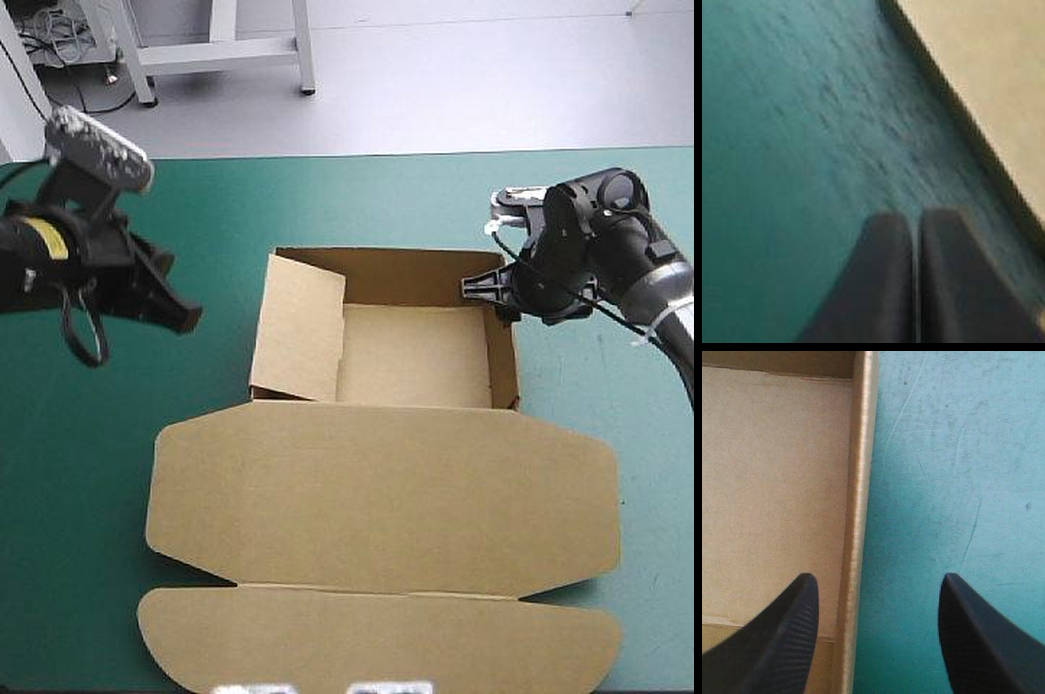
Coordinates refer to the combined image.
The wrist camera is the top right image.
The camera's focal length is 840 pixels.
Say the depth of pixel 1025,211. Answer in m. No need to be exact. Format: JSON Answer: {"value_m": 0.35}
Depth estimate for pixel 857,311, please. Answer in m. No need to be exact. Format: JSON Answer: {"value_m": 0.09}
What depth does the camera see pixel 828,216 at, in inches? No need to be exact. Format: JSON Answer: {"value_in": 17}
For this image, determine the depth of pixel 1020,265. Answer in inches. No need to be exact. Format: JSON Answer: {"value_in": 17}
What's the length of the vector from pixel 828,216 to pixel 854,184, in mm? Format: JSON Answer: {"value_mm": 21}
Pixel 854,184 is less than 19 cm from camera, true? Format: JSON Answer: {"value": false}
